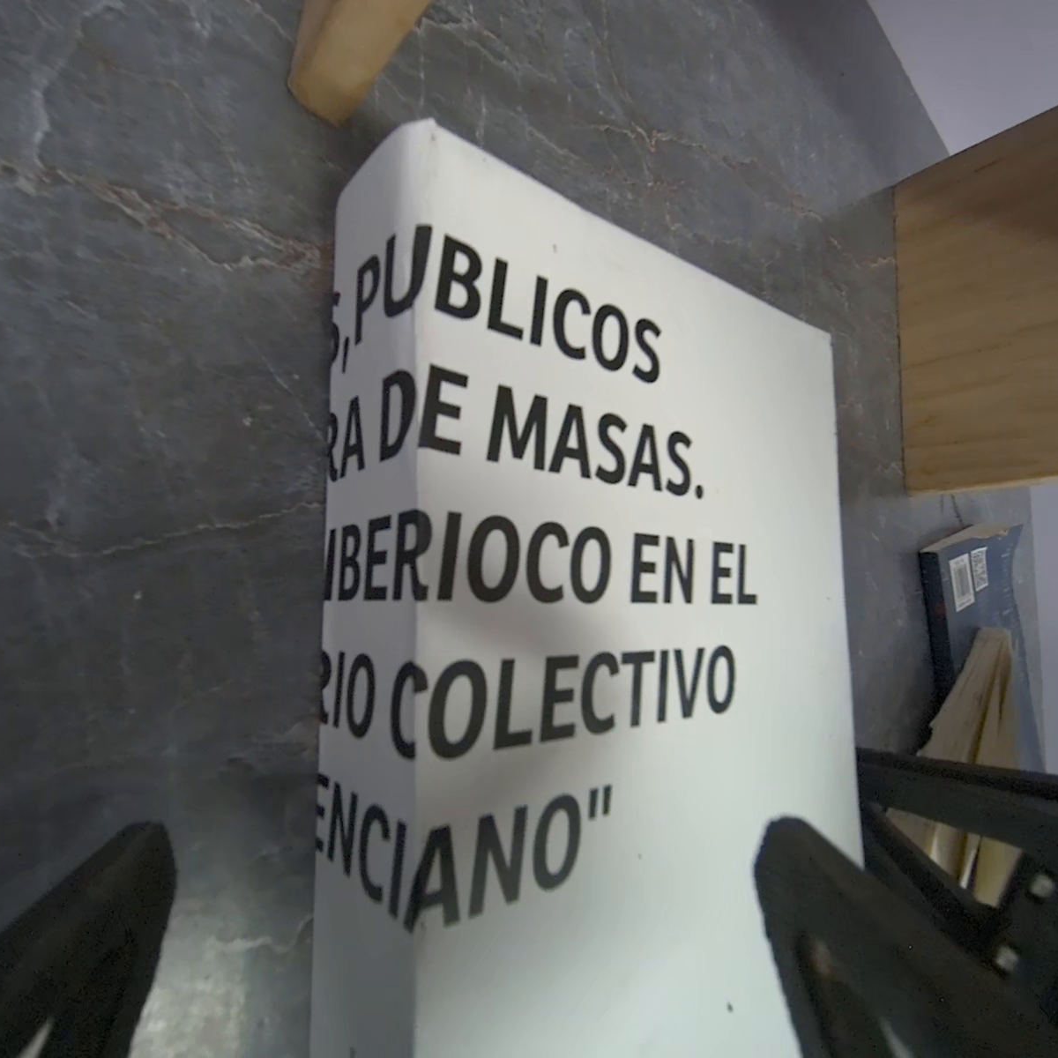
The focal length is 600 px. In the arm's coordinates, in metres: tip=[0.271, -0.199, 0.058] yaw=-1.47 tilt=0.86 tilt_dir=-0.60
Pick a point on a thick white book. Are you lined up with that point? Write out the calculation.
Thick white book: at (585, 703)
Spot straight below the gripper: (447, 865)
Gap right in the image ≈ 0.030 m
Gap up in the image ≈ 0.021 m
Image right, in the arm's axes = (cos(yaw), sin(yaw)) = (cos(-1.47), sin(-1.47)) = (0.101, -0.995)
Image up, in the arm's axes = (-sin(yaw), cos(yaw)) = (0.995, 0.101)
Move = gap right * image right + gap up * image up = 0.030 * (0.101, -0.995) + 0.021 * (0.995, 0.101) = (0.024, -0.028) m
Goal = tip + move = (0.271, -0.199) + (0.024, -0.028) = (0.295, -0.227) m
Distance to move = sqrt(0.024^2 + (-0.028)^2) = 0.037 m
Lined up (within 0.02 m)? 0.037 >= 0.02, so no
